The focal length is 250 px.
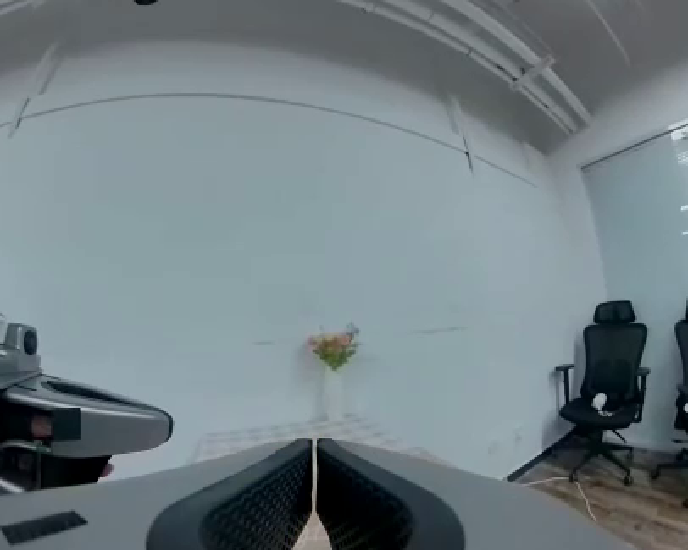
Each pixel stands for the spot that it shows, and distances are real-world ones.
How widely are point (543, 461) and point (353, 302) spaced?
77.15 inches

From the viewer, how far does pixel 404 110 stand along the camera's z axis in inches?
55.09

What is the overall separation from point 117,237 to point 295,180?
71.6 centimetres

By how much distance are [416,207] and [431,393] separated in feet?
2.905

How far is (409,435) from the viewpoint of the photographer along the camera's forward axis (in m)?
0.981

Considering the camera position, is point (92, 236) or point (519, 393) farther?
point (519, 393)

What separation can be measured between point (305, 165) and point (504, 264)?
4.098 ft

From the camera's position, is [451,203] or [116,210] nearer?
[116,210]

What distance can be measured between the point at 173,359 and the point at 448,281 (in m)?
1.220

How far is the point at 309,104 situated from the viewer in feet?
3.773

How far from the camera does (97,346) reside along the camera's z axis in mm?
619

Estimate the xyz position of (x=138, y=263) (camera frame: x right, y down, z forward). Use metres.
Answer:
(-0.710, -0.062, 0.735)

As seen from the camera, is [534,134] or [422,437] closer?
[422,437]

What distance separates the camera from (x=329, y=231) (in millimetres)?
1032

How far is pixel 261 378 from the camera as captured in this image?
81.4 cm

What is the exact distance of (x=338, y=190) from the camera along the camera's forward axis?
42.88 inches

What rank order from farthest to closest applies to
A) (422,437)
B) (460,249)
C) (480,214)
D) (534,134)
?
(534,134)
(480,214)
(460,249)
(422,437)

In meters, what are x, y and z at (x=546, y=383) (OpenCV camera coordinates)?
(1.455, 0.714, 1.467)

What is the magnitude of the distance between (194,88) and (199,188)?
566mm

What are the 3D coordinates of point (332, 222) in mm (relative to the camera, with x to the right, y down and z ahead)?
(-44, -216, 1046)

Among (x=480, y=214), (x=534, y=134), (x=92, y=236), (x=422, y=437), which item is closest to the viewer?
(x=92, y=236)

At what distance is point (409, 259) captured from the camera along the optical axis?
115.5 centimetres

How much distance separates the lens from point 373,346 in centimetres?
100.1
